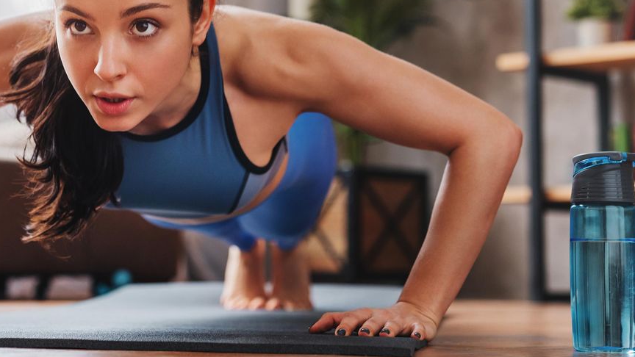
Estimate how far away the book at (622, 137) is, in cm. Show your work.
Edges: (622, 121), (622, 152)
True size: about 9.4 cm
Apparent size = 152 - 121 = 31 px
Focal length: about 1010 px
Depth = focal length * true size / apparent size = 1010 * 9.4 / 31 = 306.3 cm
